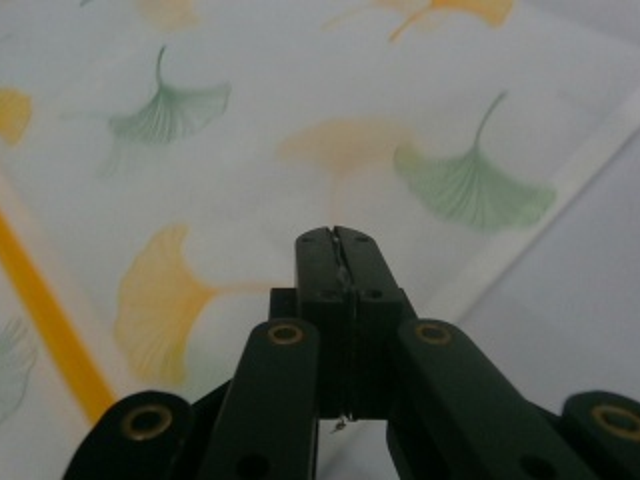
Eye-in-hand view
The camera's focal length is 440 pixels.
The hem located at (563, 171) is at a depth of 162 mm.
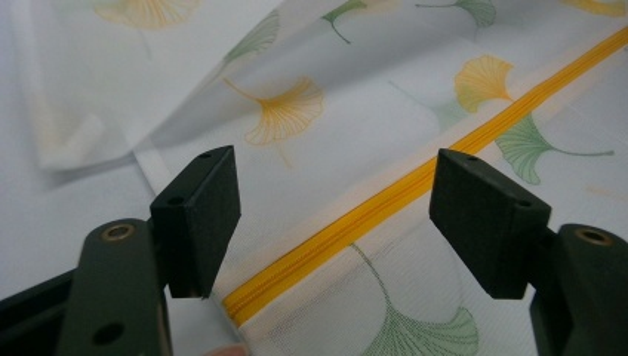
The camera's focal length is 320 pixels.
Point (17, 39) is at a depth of 202 mm.
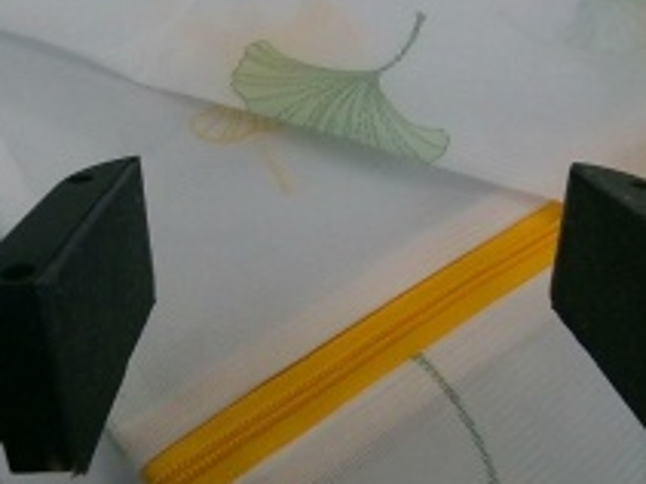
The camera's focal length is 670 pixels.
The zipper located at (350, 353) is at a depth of 138 mm.
